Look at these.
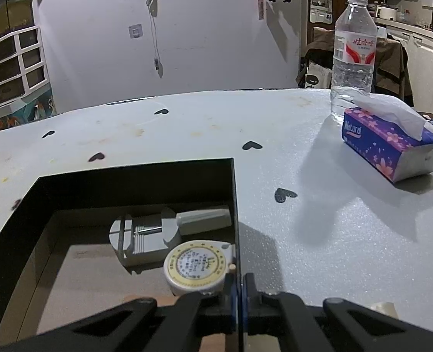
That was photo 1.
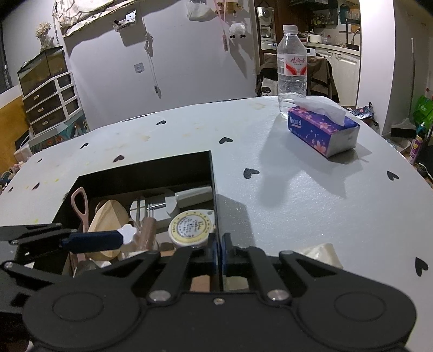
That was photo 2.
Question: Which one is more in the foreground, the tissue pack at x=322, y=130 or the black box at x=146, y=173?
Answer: the black box

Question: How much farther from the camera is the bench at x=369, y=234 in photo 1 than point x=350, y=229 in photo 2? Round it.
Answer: 4 centimetres

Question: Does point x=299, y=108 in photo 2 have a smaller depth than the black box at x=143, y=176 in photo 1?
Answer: no

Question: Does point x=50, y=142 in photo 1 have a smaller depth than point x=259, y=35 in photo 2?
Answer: yes

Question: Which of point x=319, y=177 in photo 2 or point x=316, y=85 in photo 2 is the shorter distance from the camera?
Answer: point x=319, y=177 in photo 2

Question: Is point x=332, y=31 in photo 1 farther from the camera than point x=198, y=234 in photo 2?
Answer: yes

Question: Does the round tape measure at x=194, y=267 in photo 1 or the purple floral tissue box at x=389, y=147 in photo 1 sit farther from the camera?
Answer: the purple floral tissue box

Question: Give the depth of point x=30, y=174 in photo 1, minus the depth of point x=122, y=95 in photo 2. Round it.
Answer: -63 centimetres

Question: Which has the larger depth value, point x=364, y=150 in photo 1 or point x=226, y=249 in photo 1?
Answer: point x=364, y=150 in photo 1

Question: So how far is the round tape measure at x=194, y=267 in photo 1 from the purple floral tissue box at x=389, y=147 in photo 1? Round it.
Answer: 25 centimetres

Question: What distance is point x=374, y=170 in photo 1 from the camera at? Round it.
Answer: 32 centimetres

